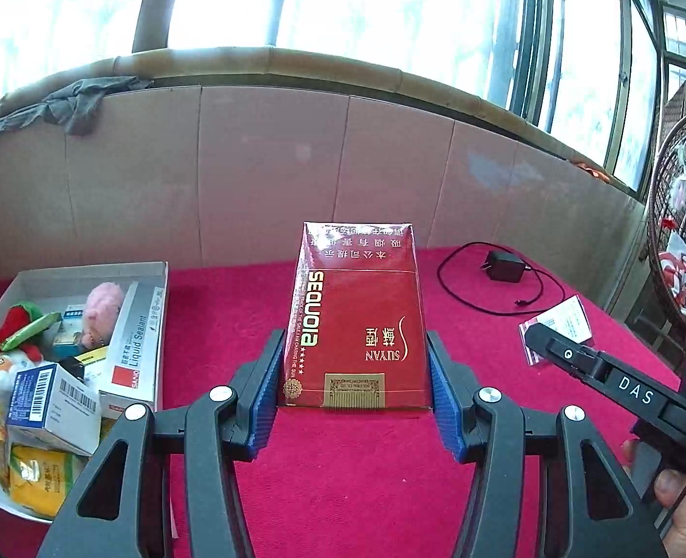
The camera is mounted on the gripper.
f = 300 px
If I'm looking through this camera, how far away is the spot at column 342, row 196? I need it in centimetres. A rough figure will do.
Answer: 44cm from the camera.
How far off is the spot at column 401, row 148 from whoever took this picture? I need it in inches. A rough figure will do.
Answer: I'd say 17in.
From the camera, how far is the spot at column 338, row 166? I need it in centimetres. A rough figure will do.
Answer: Estimated at 41cm.
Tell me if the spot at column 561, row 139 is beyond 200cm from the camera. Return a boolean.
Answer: false
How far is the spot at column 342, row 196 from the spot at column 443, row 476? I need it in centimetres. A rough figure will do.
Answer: Just about 38cm.
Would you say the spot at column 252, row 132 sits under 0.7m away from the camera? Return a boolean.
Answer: true
